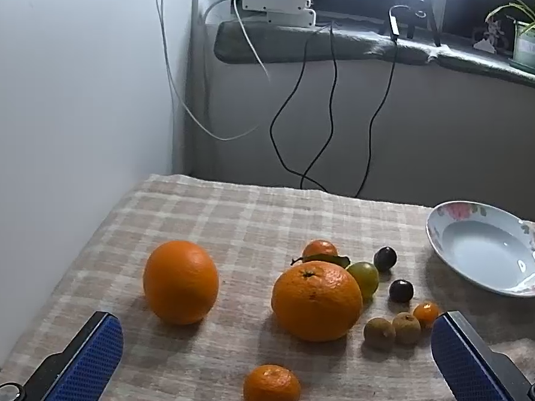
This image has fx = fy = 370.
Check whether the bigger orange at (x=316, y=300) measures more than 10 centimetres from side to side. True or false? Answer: False.
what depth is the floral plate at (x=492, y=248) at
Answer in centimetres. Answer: 41.5 centimetres.
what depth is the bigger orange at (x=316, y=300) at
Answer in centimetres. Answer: 27.9 centimetres.
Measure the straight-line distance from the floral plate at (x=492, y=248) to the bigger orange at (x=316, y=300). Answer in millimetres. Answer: 282 millimetres.
